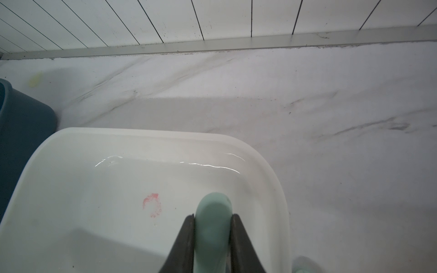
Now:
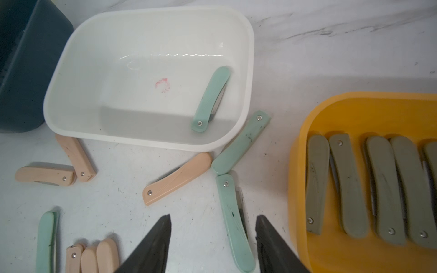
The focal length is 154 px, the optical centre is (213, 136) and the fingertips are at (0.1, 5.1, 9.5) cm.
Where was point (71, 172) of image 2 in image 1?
out of view
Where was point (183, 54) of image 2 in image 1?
[178, 162]
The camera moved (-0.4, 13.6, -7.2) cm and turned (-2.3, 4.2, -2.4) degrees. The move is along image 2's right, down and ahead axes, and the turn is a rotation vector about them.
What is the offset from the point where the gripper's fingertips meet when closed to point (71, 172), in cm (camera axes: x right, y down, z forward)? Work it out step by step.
Match in image 1: out of view, so can't triangulate
Depth ~ 21.8 cm
Right of the camera ~ -20.1 cm
Down from the camera ~ 4.8 cm
Offset = (right, down, depth) - fingertips = (-20.1, 4.8, 21.8) - (0.1, 5.1, 9.5) = (-20.2, -0.3, 12.3) cm
Would closing now pinch that exact spot? no
